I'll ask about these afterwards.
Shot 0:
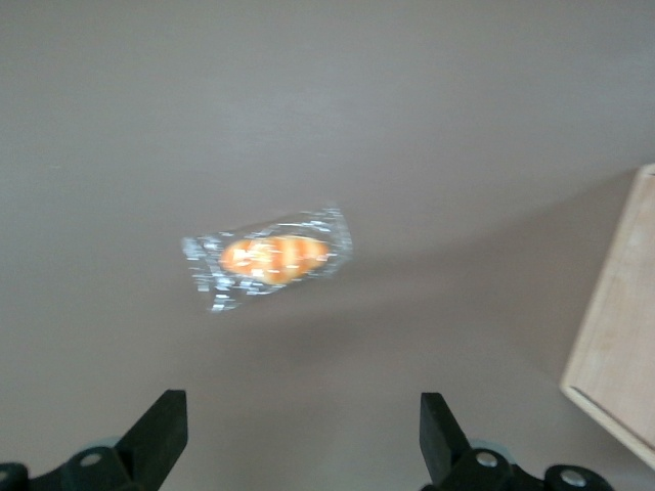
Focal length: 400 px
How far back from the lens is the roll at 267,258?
482 millimeters
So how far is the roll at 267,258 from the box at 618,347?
457 millimeters
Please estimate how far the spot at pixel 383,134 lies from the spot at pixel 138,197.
319 millimeters
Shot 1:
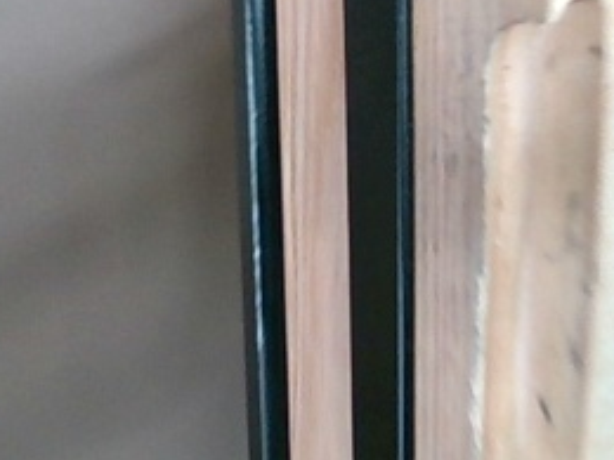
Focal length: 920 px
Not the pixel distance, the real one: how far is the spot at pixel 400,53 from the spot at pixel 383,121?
16 millimeters
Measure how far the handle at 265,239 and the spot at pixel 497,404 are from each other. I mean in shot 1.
57 millimeters
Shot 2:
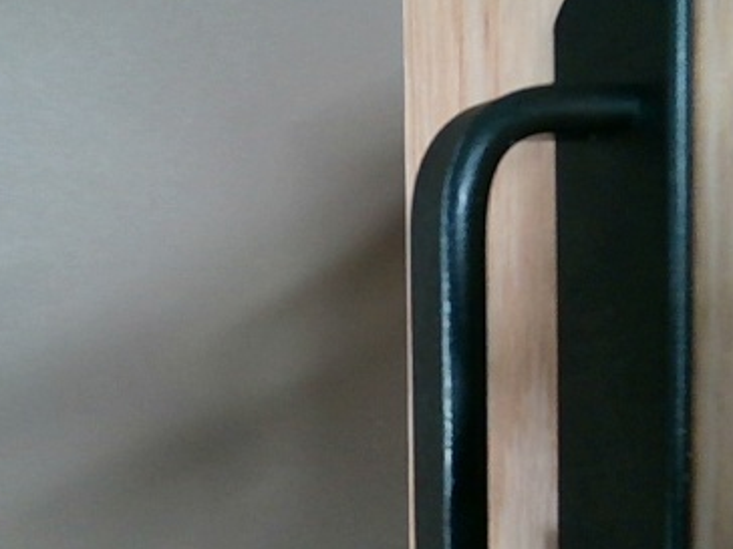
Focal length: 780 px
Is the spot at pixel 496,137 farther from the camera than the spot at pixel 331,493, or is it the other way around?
The spot at pixel 331,493
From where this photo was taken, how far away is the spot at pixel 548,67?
144 millimeters
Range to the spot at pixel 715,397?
115 millimeters
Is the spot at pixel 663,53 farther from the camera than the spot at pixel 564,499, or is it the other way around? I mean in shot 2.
The spot at pixel 564,499
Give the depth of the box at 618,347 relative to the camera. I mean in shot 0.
502 millimeters
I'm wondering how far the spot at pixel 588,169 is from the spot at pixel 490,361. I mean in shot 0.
294 millimeters
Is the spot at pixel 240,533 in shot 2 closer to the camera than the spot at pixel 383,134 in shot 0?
Yes
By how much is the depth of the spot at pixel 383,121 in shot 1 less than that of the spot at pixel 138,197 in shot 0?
300 millimeters
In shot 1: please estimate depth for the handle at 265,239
199 millimeters
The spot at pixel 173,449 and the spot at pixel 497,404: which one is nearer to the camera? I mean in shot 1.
The spot at pixel 497,404
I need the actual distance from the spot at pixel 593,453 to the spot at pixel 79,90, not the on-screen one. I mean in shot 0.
871 millimeters
